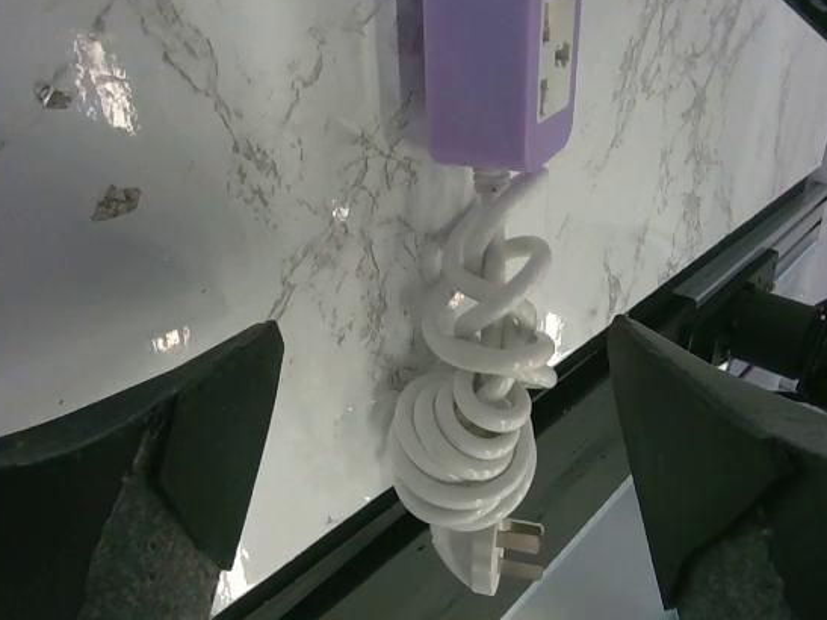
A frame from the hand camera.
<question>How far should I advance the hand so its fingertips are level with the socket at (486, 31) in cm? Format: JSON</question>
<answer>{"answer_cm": 6.0}</answer>
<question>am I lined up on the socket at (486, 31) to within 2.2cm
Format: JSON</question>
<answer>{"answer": false}</answer>
